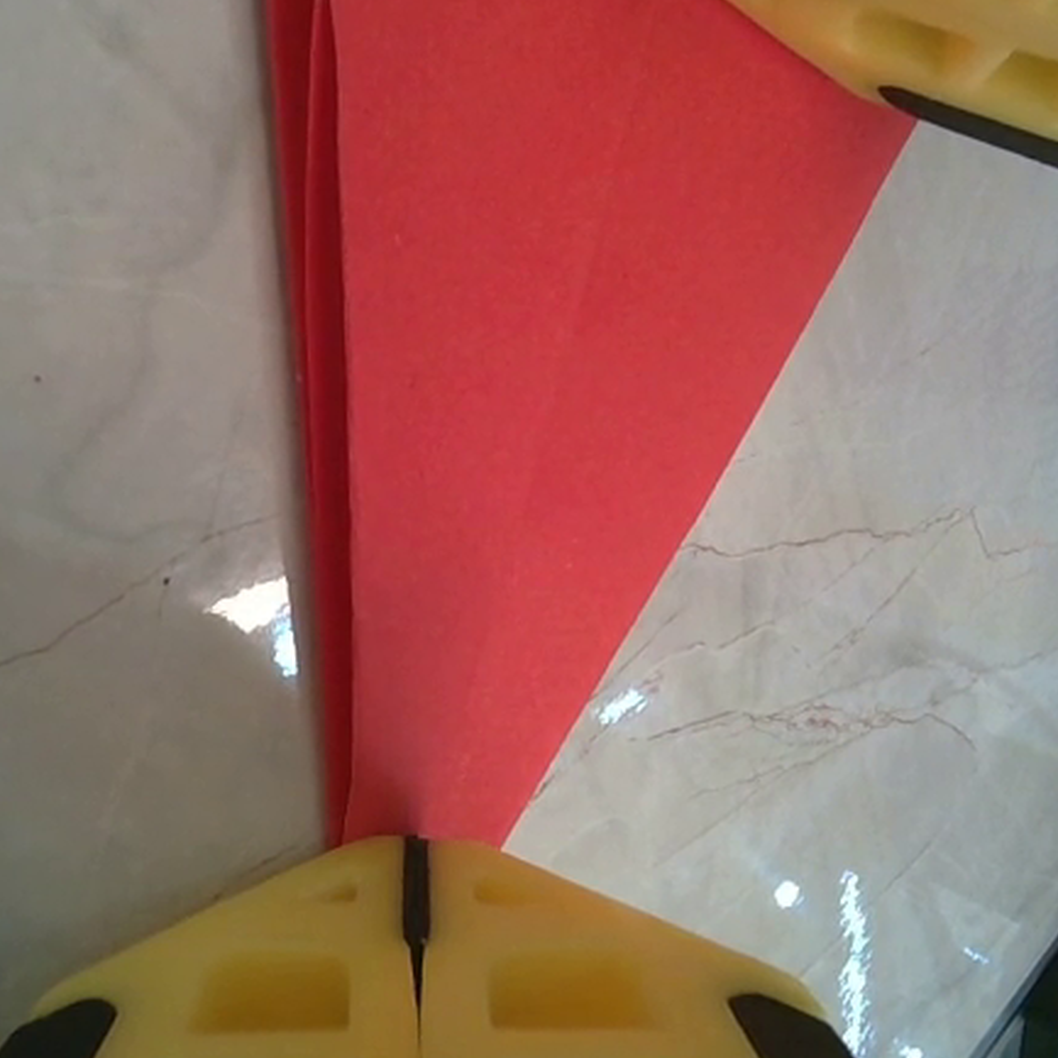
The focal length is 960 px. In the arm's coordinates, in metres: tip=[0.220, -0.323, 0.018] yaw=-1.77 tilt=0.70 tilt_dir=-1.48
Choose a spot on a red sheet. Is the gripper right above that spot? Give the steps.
Red sheet: pixel (604, 196)
Going straight down, the gripper lands at: (394, 877)
Offset right in the picture ≈ 0.021 m
Offset up in the picture ≈ 0.066 m
Picture right, in the arm's axes = (cos(yaw), sin(yaw)) = (cos(-1.77), sin(-1.77)) = (-0.198, -0.980)
Picture up, in the arm's axes = (-sin(yaw), cos(yaw)) = (0.980, -0.198)
Move = offset right × picture right + offset up × picture up = 0.021 × (-0.198, -0.980) + 0.066 × (0.980, -0.198) = (0.061, -0.034) m
Goal = tip + move = (0.220, -0.323) + (0.061, -0.034) = (0.281, -0.357) m
Distance to move = √(0.061² + (-0.034)²) = 0.070 m
Lined up (within 0.02 m)? 0.070 ≥ 0.02, so no
